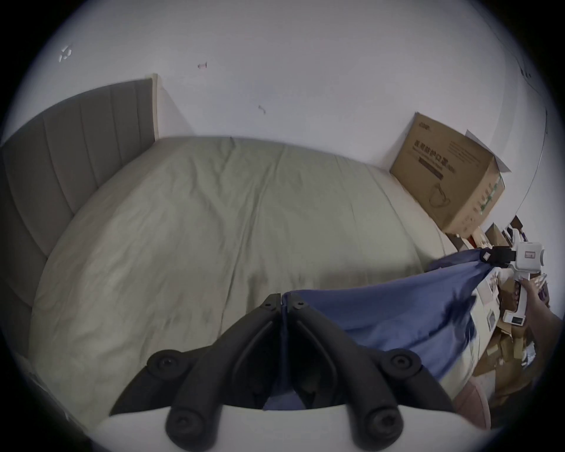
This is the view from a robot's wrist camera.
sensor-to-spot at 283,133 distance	81 centimeters
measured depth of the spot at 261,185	47 centimeters
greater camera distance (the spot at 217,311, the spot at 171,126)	the spot at 171,126
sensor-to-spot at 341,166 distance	76 centimeters
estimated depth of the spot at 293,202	44 centimeters
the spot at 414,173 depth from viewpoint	78 centimeters
